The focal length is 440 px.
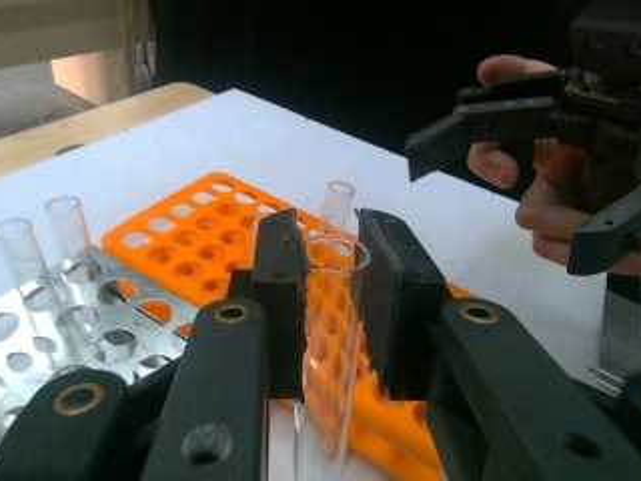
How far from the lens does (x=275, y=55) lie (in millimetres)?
1315

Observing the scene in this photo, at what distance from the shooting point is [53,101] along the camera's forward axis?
1.902 metres

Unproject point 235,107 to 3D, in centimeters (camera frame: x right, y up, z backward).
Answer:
(-11.4, 17.7, -56.9)

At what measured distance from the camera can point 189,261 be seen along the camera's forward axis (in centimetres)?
26.5

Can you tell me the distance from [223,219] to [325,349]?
233 mm

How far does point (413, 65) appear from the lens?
3.600ft

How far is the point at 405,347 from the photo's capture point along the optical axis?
0.264 feet

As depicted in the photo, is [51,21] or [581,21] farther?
[51,21]

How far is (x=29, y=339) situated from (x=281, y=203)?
198 millimetres

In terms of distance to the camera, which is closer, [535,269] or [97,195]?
[97,195]

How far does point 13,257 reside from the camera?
0.173m

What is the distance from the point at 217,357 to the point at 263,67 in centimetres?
142.2

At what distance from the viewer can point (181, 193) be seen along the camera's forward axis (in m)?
0.319

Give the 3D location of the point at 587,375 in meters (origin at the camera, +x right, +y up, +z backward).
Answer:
(0.188, -0.096, -0.323)

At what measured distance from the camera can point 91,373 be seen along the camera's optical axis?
60 millimetres

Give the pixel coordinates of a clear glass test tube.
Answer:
[327,331]

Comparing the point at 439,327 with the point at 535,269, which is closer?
the point at 439,327

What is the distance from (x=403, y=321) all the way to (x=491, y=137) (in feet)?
0.628
